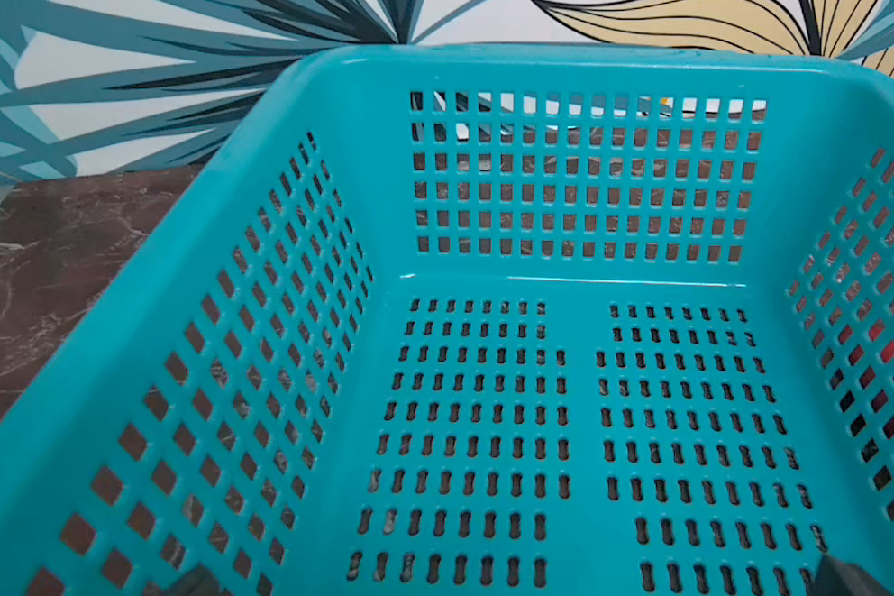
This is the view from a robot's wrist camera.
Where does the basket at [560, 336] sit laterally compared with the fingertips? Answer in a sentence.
Measured sideways from the fingers, the position of the basket at [560, 336] is 0.019 metres to the right.
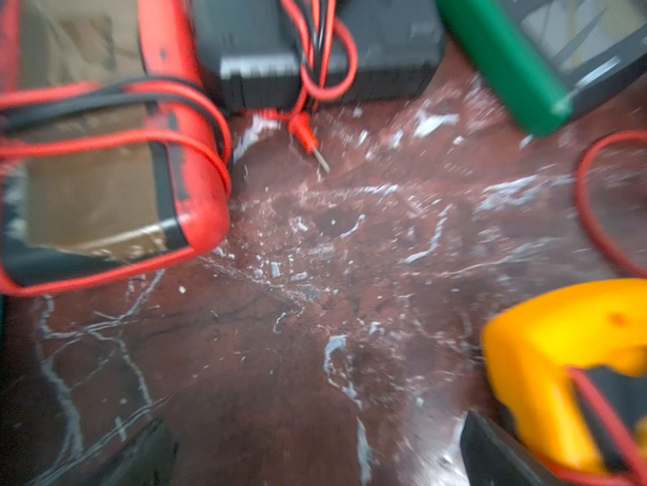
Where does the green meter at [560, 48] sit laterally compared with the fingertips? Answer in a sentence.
Measured sideways from the fingers, the position of the green meter at [560, 48] is 0.117 metres to the right.
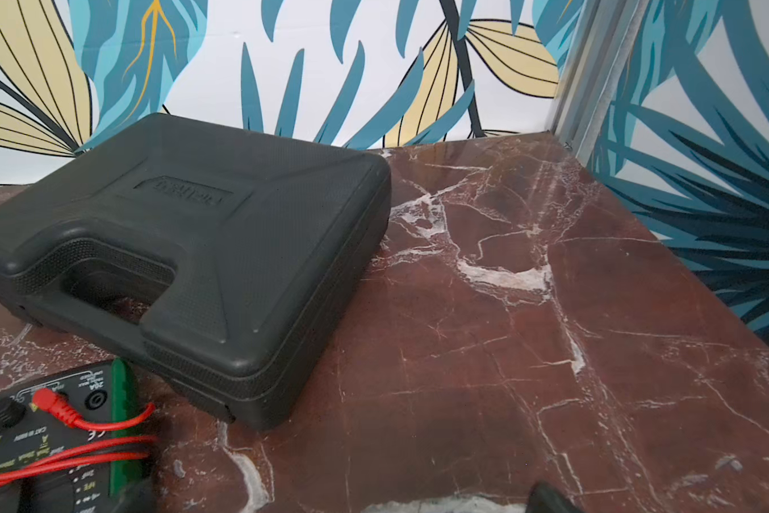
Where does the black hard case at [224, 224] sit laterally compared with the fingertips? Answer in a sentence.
Measured sideways from the fingers, the position of the black hard case at [224, 224] is 0.066 metres to the left.
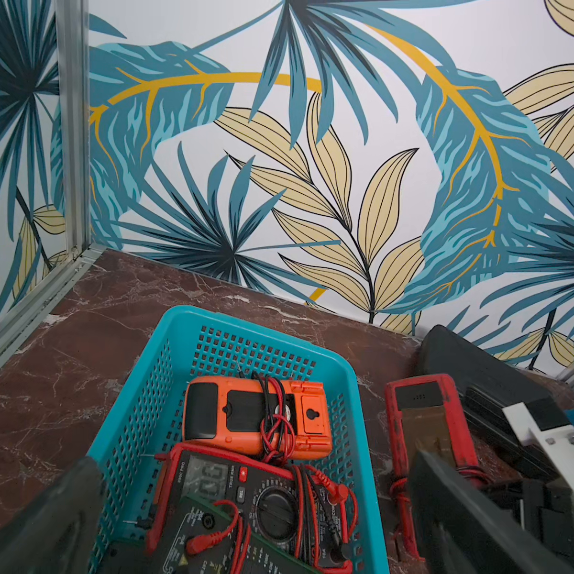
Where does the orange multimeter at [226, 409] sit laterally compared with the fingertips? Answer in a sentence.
Measured sideways from the fingers, the position of the orange multimeter at [226, 409] is 0.033 metres to the left.
